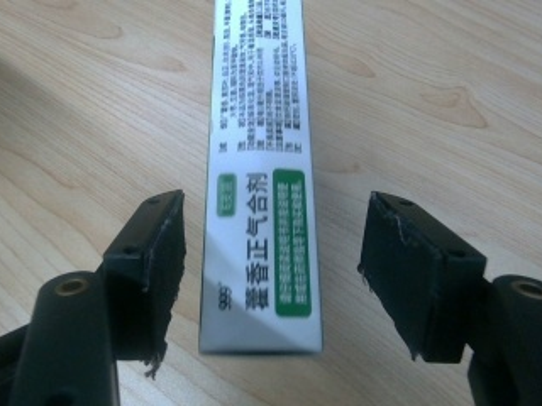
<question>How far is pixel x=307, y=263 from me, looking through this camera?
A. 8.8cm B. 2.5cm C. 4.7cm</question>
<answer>A</answer>
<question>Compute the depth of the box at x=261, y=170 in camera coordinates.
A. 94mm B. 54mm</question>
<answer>A</answer>
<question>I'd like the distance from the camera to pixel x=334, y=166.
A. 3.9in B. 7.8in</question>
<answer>B</answer>
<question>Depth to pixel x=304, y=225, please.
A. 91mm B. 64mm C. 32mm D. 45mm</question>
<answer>A</answer>
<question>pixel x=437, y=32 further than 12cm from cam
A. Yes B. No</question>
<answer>A</answer>
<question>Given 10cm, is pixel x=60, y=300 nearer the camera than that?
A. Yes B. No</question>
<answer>A</answer>
